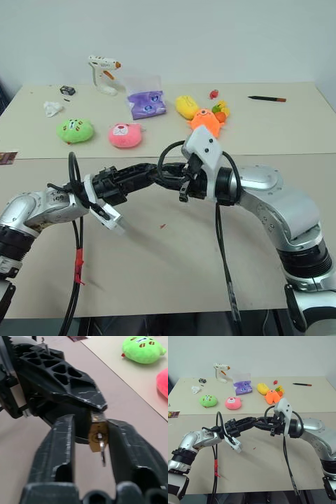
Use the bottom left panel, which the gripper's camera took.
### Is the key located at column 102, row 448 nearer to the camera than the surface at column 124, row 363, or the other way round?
key located at column 102, row 448

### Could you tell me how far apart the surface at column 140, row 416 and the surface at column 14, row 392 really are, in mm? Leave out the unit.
238

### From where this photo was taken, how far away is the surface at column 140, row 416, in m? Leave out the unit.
0.318

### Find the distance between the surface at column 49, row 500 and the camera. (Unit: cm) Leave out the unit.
4.8

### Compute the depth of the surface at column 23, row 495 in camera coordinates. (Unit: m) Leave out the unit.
0.050

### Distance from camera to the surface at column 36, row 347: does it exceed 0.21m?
no

